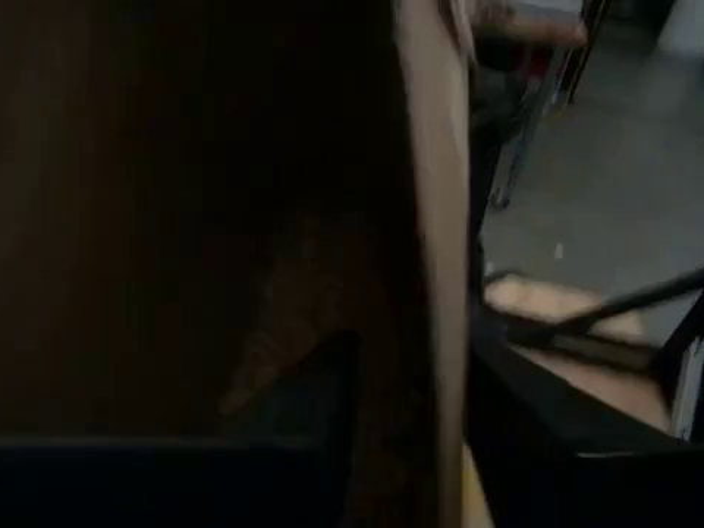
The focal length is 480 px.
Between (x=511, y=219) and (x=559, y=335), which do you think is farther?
(x=511, y=219)

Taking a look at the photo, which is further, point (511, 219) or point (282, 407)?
point (511, 219)

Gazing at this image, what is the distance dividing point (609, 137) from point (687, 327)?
154.38 inches

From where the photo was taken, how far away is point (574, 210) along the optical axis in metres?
3.008

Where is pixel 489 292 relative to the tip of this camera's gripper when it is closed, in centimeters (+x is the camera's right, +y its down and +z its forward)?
(25.0, 3.5, 79.4)

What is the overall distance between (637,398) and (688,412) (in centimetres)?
7.1

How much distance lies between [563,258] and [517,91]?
227.4 centimetres

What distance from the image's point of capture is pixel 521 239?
2.673 meters

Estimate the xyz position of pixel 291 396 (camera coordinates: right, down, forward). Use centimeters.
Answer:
(-0.9, 2.0, 7.0)

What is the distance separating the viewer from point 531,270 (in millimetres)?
2466

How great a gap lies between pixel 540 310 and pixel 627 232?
2425mm

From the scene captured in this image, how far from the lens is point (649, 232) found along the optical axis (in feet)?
9.493

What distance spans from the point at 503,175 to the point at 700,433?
2542 mm

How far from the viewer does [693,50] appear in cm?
526.2

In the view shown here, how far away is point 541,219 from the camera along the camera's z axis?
288.5 cm

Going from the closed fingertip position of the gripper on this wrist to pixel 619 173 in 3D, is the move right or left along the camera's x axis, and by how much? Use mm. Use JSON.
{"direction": "right", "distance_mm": 2013}

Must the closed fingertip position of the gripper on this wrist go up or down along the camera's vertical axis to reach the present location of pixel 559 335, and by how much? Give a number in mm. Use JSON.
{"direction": "down", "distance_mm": 104}

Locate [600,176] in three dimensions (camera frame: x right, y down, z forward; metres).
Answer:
(1.835, -0.643, 3.421)

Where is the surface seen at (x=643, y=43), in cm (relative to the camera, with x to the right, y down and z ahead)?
(358.9, -271.8, 568.0)

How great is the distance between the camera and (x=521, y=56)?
3.245 m

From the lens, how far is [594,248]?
8.825ft

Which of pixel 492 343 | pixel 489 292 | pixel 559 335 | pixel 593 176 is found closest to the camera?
pixel 492 343

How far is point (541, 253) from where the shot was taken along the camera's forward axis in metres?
2.605

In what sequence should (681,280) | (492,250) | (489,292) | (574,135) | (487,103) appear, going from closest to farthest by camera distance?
(487,103) < (681,280) < (489,292) < (492,250) < (574,135)

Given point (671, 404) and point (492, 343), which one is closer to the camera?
point (492, 343)

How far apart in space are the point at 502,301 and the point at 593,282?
6.060 feet

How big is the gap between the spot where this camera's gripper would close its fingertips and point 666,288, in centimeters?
72.3
